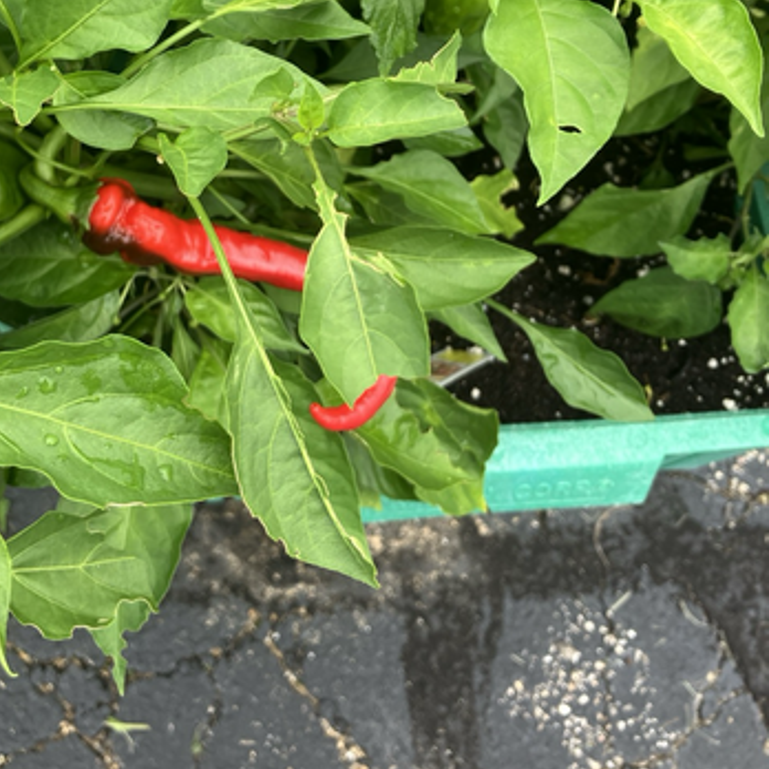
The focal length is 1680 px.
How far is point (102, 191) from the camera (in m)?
0.74
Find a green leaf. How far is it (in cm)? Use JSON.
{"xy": [82, 420], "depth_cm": 64.6}
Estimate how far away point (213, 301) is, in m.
0.78
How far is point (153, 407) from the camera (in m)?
0.66
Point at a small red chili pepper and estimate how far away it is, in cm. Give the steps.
Pixel: (197, 255)
Edge pixels: (34, 184), (392, 392)
Span in the image = √((392 − 34)² + (392 − 184)²) = 414 px
True span ≈ 18.8 cm
Depth = focal length × true span ÷ span in the image = 1680 × 18.8 ÷ 414 = 76.3 cm
